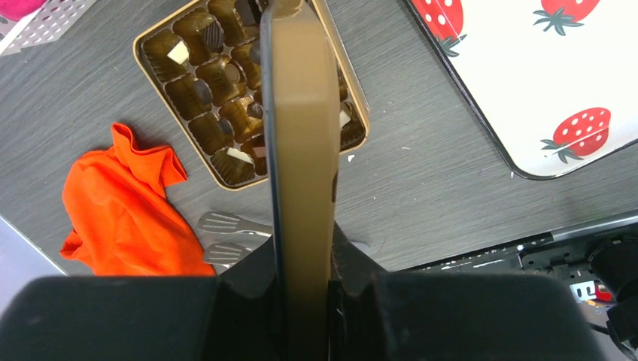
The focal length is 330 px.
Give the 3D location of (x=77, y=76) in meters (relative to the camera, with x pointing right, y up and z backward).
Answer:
(-0.291, 0.133, -0.394)

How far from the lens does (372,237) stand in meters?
0.448

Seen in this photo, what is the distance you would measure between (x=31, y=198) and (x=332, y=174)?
0.641 meters

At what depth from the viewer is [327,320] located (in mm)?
82

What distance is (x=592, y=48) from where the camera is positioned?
294mm

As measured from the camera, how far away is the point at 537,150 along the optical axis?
34.6 centimetres

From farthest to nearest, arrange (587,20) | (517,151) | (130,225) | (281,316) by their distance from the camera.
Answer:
(130,225)
(517,151)
(587,20)
(281,316)

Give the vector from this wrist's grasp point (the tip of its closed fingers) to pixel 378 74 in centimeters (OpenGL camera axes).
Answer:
(6.9, 13.3, -18.9)

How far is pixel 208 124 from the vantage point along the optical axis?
14.18 inches

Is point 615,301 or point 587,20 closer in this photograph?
point 587,20

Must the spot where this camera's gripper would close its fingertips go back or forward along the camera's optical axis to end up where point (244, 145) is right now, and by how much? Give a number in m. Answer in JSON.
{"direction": "forward", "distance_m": 0.223}

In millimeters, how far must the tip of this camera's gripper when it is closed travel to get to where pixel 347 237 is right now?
313

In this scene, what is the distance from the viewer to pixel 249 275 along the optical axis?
0.081 metres

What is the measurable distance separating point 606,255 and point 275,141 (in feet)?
1.556

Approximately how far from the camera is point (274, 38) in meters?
0.063

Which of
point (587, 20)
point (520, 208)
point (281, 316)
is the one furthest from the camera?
point (520, 208)

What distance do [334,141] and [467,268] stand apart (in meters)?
0.454

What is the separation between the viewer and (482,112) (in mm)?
326

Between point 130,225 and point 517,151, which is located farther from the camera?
point 130,225

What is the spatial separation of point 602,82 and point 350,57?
241 millimetres

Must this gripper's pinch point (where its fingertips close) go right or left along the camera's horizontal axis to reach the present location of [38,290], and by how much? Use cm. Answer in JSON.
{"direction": "left", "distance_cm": 2.6}

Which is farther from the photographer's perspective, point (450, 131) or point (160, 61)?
point (450, 131)

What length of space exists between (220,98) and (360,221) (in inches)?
9.18

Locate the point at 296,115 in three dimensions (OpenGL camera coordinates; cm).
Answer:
(-0.3, 1.3, -6.0)

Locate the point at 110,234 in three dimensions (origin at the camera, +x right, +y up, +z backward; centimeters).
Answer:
(-32.7, -7.9, -51.6)

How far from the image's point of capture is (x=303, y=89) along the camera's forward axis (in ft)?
0.197

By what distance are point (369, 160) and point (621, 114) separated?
251mm
